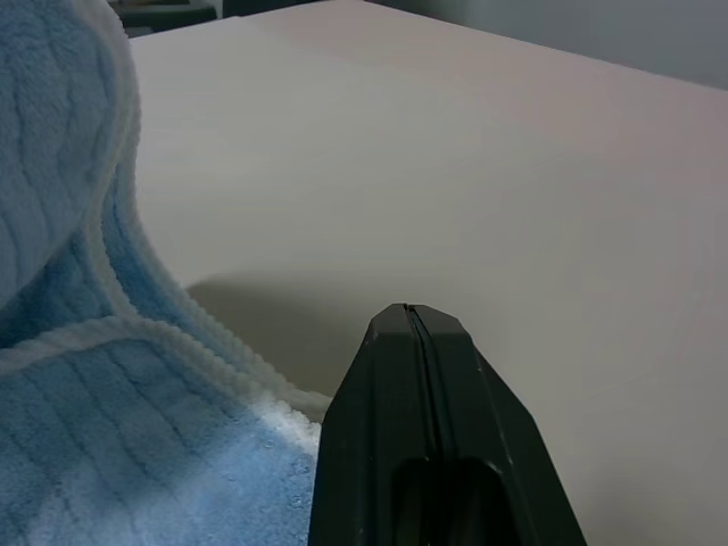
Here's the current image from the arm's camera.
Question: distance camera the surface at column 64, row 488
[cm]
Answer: 10.5 centimetres

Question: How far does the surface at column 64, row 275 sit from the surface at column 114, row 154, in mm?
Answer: 38 millimetres

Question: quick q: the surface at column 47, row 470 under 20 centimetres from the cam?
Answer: yes

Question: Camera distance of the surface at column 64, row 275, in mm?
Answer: 127 millimetres

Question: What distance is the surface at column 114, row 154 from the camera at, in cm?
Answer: 12.0 centimetres

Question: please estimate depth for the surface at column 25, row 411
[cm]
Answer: 11.3 centimetres

